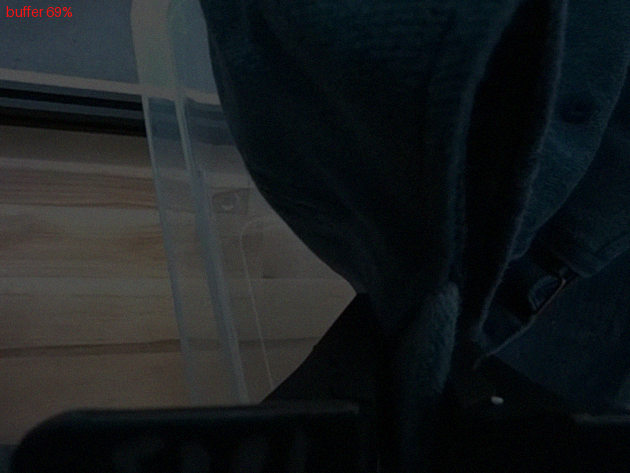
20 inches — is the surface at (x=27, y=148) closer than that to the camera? Yes.
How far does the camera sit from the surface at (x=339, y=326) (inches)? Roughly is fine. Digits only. 3
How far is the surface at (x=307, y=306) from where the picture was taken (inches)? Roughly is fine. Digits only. 11
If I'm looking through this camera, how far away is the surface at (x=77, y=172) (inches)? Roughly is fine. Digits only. 11
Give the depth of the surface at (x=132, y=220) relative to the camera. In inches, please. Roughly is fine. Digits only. 11
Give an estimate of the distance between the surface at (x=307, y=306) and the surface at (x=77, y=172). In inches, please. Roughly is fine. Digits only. 7
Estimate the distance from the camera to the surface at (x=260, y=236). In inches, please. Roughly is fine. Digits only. 12
